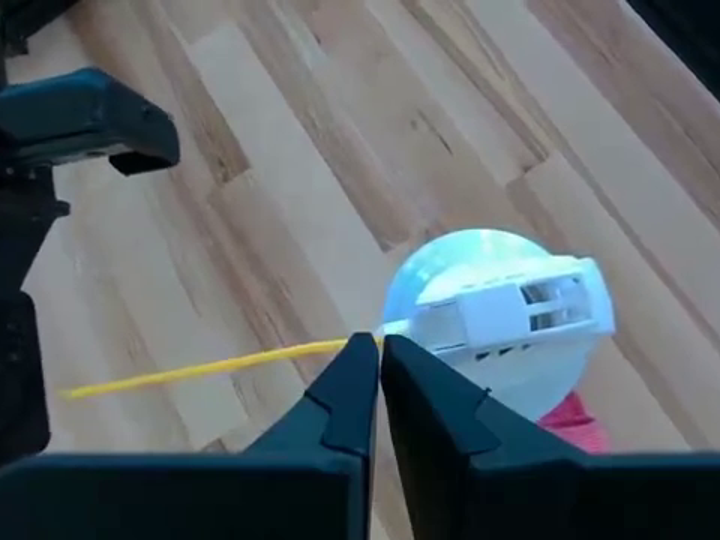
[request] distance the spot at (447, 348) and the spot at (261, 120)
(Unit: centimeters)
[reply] Somewhere around 28.8 cm.
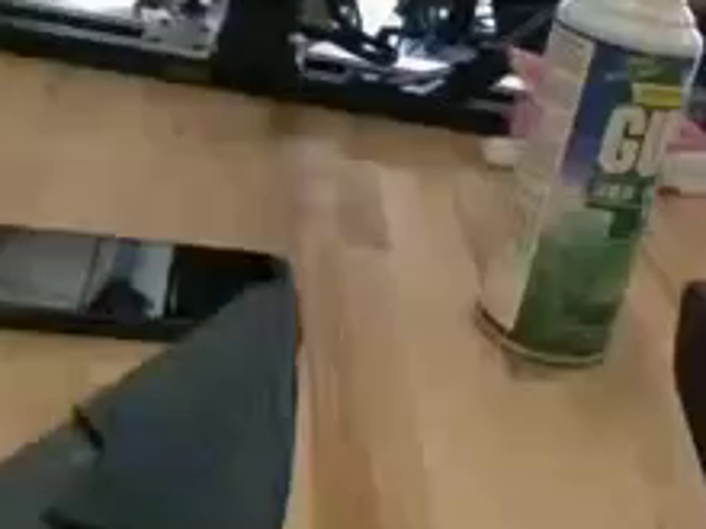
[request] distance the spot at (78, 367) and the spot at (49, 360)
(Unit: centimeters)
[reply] Somewhere around 1.1 cm.
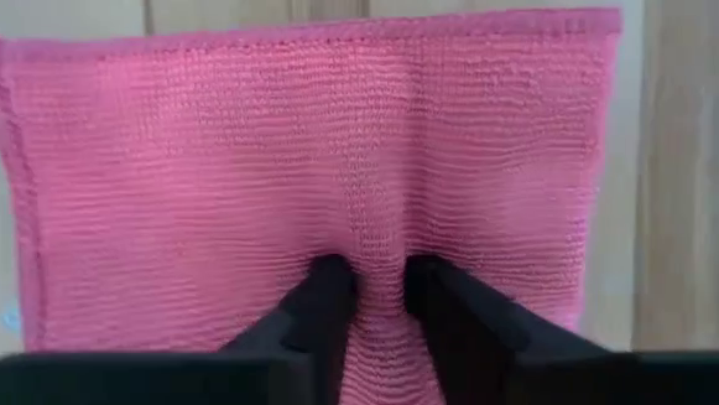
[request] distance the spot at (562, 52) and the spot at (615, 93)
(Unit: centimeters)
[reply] Somewhere around 1.5 cm.
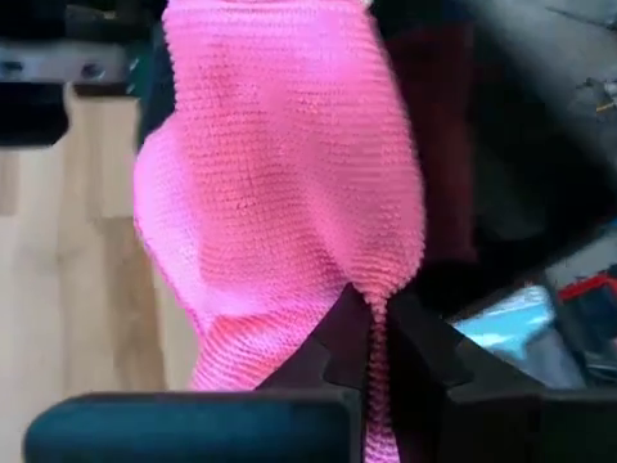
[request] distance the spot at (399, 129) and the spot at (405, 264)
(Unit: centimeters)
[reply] Somewhere around 3.2 cm.
